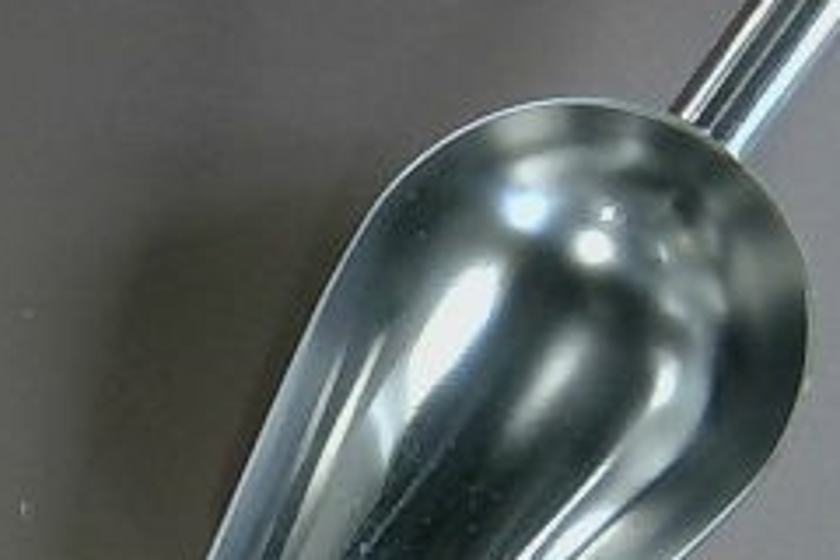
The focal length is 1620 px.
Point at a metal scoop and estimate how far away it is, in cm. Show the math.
Location: (544, 376)
Edge pixels: (458, 130), (808, 315)
Apparent span = √((808 - 458)² + (315 - 130)²) = 396 px
Real span ≈ 7.9 cm
Depth = focal length · real span / apparent span = 1620 · 7.9 / 396 = 32.3 cm
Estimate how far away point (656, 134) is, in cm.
32.2
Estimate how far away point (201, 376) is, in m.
0.36
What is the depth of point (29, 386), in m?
0.35
